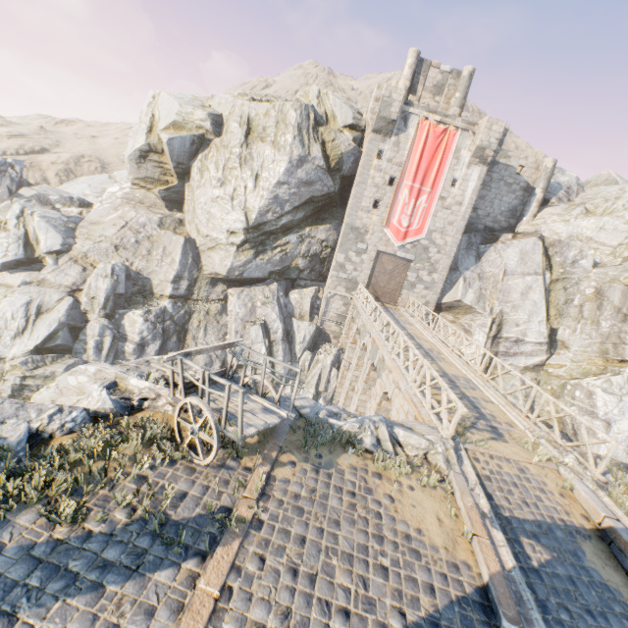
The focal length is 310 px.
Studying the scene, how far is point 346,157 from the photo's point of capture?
81.1 ft

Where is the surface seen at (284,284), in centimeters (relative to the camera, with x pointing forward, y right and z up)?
(2652, -253, 253)

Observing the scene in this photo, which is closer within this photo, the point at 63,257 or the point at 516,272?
the point at 63,257

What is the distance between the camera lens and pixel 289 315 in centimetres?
2602

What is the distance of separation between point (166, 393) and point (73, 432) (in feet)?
5.32

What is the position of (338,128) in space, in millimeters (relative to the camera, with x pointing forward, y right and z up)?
(25484, 1951, 15092)

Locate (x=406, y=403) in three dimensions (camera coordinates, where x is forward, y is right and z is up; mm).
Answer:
(11359, 3355, -3248)

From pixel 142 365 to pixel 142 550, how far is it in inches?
176

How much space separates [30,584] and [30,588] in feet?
0.15

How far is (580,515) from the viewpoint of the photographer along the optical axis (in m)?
7.41

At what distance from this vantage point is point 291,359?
2500 cm

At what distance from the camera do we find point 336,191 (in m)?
25.1

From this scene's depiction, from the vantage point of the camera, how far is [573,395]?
20938 mm

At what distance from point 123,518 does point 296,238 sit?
22.6 metres

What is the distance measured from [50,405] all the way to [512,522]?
9489 millimetres

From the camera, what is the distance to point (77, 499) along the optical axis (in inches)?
177

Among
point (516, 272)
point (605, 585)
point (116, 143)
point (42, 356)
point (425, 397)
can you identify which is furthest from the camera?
point (116, 143)

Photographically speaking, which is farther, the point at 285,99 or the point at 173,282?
the point at 285,99

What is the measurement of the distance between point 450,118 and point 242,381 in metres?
24.5

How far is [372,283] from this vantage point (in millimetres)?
25734

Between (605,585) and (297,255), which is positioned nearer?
(605,585)

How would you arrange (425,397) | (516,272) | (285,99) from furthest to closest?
(285,99) > (516,272) > (425,397)

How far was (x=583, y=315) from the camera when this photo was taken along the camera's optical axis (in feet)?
75.0
